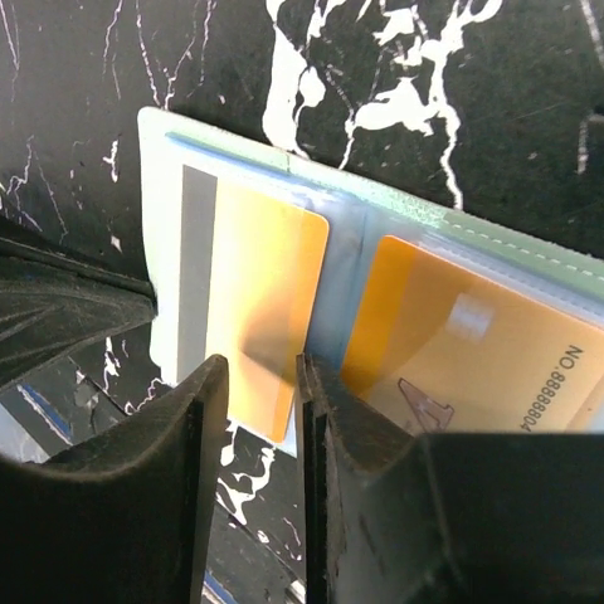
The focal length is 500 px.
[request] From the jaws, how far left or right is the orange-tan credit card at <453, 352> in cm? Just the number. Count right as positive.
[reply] 4.7
